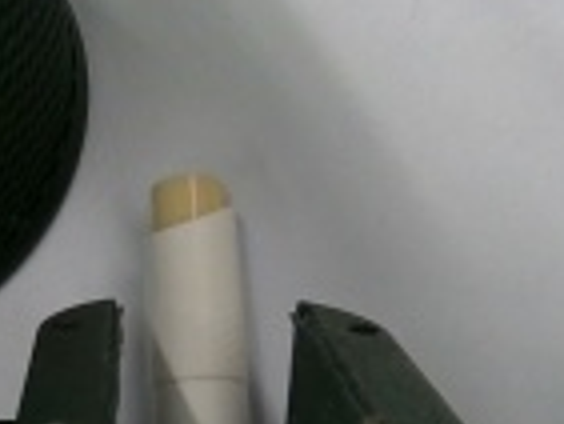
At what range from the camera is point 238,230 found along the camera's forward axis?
128 millimetres

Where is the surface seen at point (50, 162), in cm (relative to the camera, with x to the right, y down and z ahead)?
(-3.3, -0.7, 12.1)

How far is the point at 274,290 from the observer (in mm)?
125

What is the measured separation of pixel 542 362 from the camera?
0.406 ft

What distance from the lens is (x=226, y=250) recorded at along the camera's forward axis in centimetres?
11.6

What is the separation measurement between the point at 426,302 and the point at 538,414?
21mm

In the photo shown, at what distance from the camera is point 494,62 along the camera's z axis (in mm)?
142

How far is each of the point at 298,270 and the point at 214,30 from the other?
42 millimetres

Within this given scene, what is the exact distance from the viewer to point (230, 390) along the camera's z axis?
106mm

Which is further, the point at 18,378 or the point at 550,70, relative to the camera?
the point at 550,70

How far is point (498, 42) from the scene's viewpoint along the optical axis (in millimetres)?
143

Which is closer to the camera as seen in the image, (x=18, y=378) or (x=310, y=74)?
(x=18, y=378)

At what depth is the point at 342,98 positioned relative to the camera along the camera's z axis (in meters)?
0.138

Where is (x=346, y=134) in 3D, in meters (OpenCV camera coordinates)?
(0.009, -0.011, 0.135)

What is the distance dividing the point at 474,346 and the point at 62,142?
0.064 m

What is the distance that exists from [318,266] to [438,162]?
0.94 inches

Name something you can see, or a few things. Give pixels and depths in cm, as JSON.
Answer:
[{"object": "white pen", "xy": [198, 282], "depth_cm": 11.2}]
